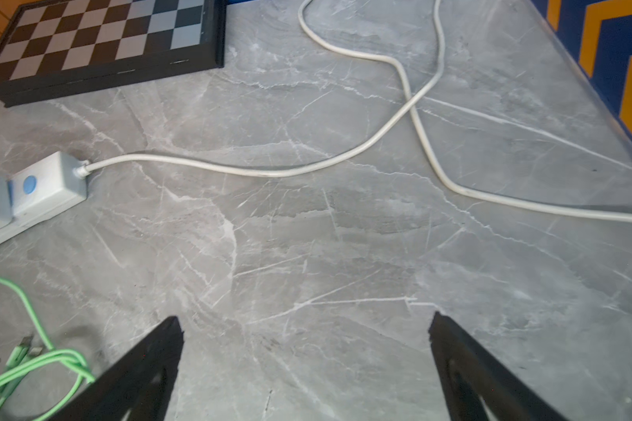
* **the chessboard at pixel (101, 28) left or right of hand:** left
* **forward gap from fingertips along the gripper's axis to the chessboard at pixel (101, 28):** 33.5 centimetres
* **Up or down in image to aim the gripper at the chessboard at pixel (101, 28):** up
